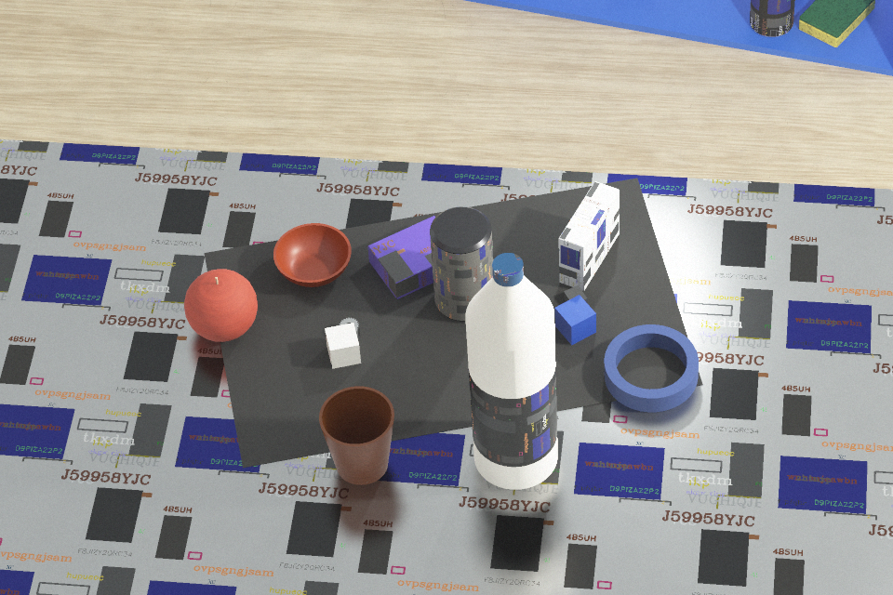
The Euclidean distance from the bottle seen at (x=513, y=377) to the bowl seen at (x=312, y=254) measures 0.44 meters.
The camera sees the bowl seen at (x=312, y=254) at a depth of 3.17 meters.
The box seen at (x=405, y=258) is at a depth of 3.13 meters.
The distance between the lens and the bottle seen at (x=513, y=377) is 2.82 meters.
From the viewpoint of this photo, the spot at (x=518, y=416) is 2.86 meters away.
